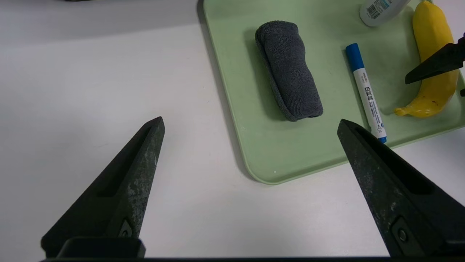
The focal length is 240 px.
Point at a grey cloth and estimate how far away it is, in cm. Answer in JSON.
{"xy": [278, 39], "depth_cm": 27.8}
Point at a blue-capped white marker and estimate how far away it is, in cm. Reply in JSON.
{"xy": [352, 51], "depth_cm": 32.9}
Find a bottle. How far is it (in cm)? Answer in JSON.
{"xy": [378, 16], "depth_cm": 33.9}
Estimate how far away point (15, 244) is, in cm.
22.4
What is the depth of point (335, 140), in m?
0.313
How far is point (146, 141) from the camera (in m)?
0.102
